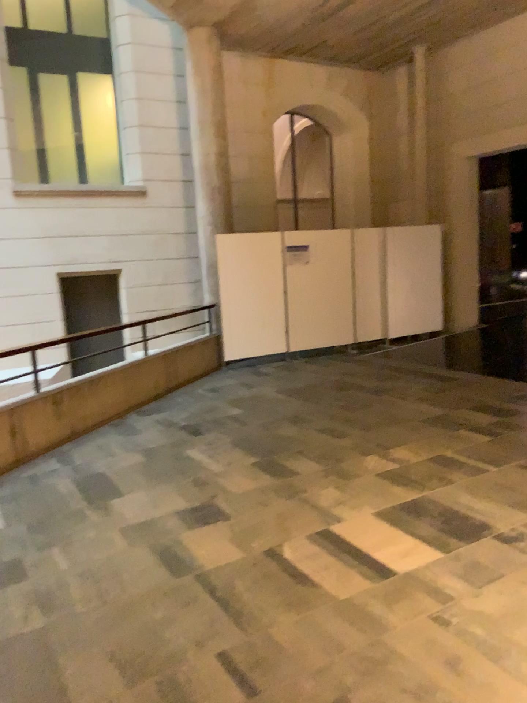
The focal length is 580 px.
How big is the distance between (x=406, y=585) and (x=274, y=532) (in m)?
0.85

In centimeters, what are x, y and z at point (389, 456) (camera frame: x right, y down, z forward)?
(95, 81, 441)

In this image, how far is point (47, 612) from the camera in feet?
8.85

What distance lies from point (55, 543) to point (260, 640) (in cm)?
153

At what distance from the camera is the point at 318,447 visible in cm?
472

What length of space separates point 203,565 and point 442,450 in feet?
7.30

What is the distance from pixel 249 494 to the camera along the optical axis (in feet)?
12.8

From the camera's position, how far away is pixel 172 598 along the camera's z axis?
2734mm

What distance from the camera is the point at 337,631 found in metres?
2.43

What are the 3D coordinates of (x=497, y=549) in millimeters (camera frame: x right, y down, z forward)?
(1206, 1037, 3016)

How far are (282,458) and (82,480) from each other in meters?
1.51

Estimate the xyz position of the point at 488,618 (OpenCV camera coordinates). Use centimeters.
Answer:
(95, 114, 246)

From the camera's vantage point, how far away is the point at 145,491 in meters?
4.03

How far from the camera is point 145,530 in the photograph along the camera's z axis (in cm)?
345

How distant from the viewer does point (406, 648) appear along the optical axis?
7.56 feet

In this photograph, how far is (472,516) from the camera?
3.38m
